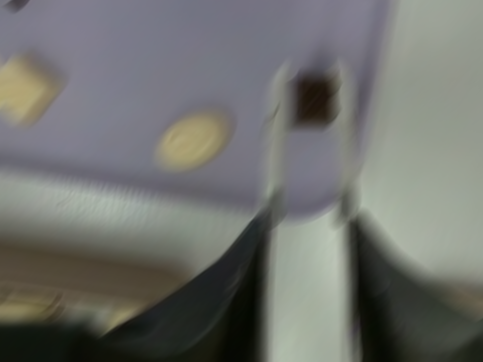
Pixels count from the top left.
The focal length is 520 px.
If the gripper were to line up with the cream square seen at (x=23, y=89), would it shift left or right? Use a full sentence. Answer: From the hand's current position, the cream square seen at (x=23, y=89) is to the left.
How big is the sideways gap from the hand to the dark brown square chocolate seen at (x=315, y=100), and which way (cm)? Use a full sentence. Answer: Laterally, the dark brown square chocolate seen at (x=315, y=100) lies away from the gripper tips by 0.3 centimeters to the right.
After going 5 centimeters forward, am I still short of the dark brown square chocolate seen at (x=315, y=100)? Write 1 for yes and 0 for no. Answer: 1
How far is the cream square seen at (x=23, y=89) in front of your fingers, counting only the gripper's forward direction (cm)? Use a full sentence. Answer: Along the gripper's pointing direction, the cream square seen at (x=23, y=89) lies ahead of the fingertips by 11.1 centimeters.
